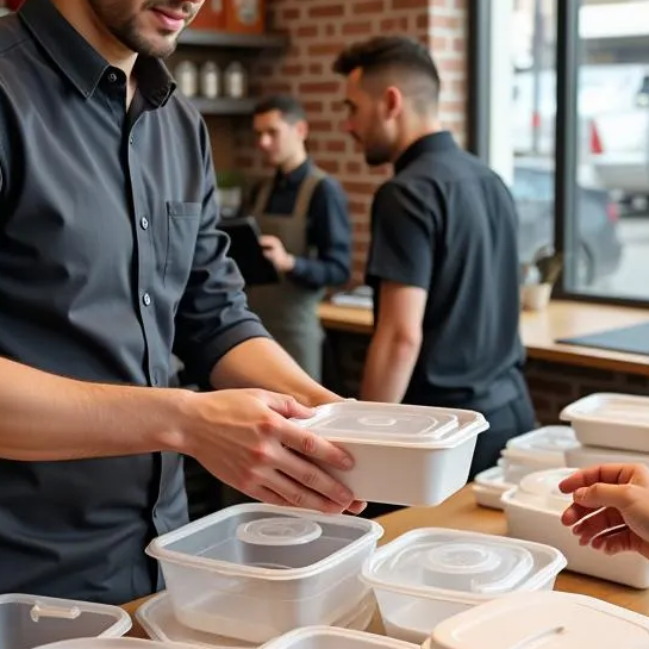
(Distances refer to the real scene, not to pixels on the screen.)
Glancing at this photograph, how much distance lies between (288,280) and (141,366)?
2.70 metres

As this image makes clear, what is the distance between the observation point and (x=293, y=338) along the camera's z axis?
4.39 metres

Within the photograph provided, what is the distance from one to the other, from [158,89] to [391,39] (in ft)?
4.68

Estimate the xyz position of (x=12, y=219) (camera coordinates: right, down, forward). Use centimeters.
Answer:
(-41, -14, 156)

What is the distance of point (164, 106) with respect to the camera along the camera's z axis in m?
1.86

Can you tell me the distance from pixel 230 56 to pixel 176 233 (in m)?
3.83

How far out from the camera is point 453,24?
15.5 ft

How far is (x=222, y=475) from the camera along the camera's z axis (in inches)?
55.2

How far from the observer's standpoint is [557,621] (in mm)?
1177

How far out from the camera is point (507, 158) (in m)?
4.91

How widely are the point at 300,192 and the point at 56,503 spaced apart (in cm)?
312

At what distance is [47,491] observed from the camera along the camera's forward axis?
5.22 feet

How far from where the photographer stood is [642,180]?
457 cm

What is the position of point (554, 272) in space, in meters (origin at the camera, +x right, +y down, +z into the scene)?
(0.87, -0.20, 4.36)

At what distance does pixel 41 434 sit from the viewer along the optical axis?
141cm

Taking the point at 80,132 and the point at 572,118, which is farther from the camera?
the point at 572,118

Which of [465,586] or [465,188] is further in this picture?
[465,188]

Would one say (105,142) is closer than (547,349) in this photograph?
Yes

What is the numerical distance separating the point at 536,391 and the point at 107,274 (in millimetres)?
2851

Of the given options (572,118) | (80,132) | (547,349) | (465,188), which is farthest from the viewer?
(572,118)

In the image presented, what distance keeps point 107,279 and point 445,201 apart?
1346mm

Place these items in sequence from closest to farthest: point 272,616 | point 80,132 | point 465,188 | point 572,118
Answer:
point 272,616, point 80,132, point 465,188, point 572,118

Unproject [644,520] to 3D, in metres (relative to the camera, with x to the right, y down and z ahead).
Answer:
(0.35, 0.21, 1.24)
